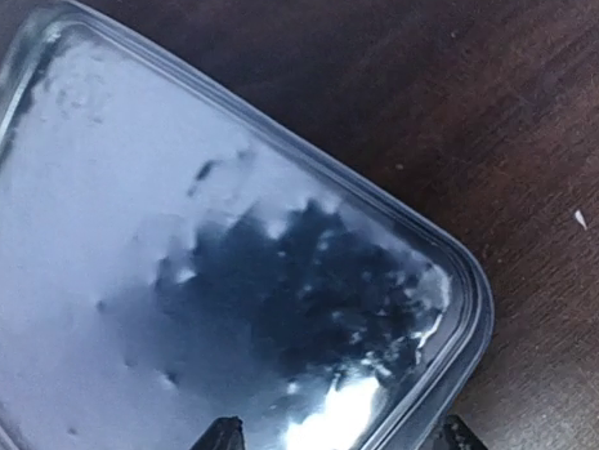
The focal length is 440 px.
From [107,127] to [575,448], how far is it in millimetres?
175

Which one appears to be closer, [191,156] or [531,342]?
[531,342]

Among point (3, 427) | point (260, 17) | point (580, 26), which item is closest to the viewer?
point (580, 26)

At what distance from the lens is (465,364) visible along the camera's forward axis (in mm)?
105

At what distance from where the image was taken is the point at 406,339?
109mm

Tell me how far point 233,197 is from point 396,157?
0.046 m

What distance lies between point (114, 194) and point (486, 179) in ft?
0.365

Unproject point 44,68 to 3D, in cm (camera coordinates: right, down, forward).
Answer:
(-10.1, -5.9, 14.4)

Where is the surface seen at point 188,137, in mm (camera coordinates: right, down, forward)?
(-33, -26, 125)

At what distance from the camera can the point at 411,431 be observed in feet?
0.359

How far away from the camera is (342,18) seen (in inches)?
4.42

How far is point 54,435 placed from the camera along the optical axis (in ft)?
0.479

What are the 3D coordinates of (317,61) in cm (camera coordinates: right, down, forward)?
(0.5, -4.5, 11.4)

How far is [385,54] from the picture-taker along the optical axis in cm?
10.9

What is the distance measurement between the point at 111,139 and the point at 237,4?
0.195ft

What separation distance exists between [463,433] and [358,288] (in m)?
0.046

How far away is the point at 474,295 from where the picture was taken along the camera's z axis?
0.343 feet

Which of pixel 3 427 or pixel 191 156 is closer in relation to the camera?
pixel 191 156

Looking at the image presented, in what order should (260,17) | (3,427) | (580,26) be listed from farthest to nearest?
(3,427) > (260,17) > (580,26)

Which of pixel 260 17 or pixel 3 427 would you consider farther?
pixel 3 427

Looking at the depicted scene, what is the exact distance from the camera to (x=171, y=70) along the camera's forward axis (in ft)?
0.417

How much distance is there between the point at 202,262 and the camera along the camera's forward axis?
124 mm

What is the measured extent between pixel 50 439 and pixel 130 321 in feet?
0.255
